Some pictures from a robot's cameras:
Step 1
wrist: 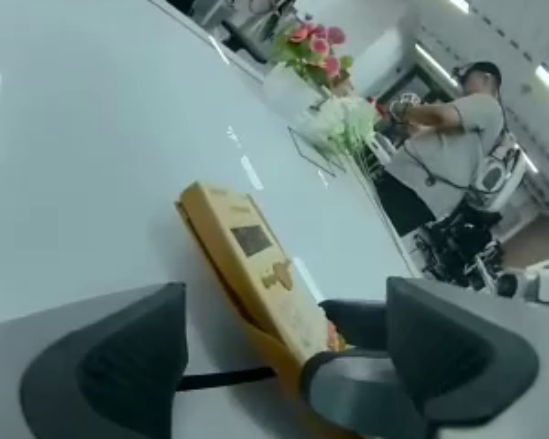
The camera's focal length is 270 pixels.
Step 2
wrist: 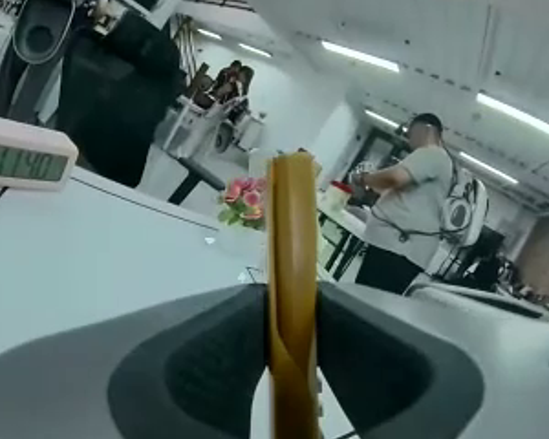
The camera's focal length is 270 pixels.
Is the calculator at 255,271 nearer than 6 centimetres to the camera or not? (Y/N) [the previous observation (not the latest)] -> N
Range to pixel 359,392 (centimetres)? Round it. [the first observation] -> 9 centimetres
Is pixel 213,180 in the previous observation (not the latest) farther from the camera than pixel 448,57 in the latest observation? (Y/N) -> N
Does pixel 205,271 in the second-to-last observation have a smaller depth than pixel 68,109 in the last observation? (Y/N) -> Y
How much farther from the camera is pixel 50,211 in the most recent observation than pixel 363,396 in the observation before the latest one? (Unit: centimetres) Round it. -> 23 centimetres
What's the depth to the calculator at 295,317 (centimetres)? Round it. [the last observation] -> 10 centimetres
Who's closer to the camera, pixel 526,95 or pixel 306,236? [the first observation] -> Pixel 306,236
